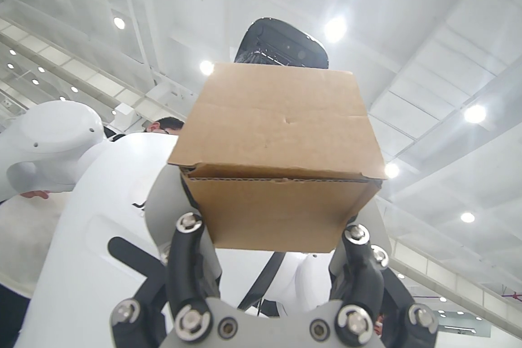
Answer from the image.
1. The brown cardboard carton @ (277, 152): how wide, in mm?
roughly 81 mm
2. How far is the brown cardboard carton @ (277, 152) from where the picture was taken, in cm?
Somewhere near 8.3 cm.
